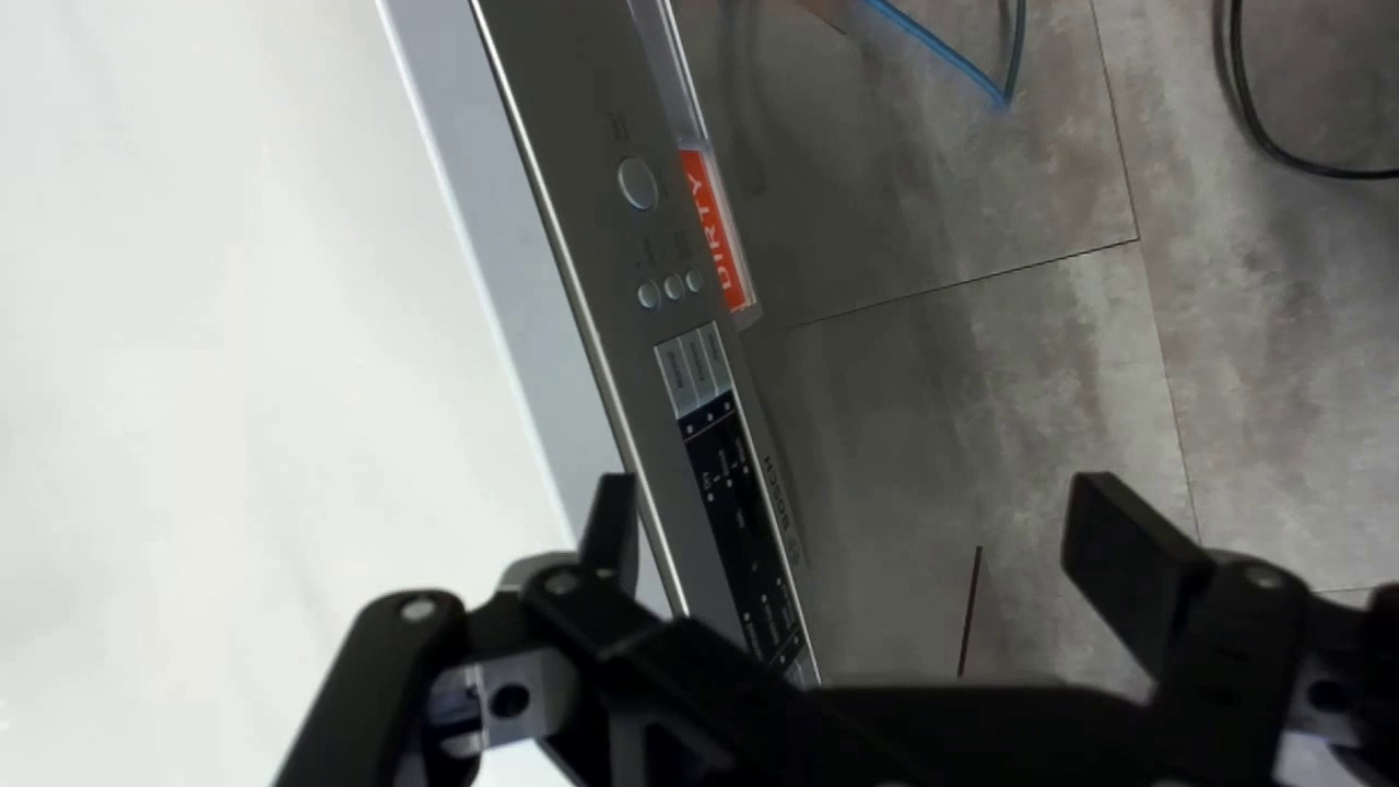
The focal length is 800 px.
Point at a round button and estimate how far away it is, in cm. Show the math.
Location: (636, 183)
Endpoints: (627, 157), (648, 209)
Size in pixels = √((648 - 627)² + (209 - 157)²) = 56 px
True size ≈ 2.1 cm
Distance = focal length × true size / size in pixels = 800 × 2.1 / 56 = 30.0 cm
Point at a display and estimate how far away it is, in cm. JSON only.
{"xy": [744, 514], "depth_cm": 33.2}
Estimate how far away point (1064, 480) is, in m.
1.014
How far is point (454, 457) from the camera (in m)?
0.253
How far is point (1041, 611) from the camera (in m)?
1.064
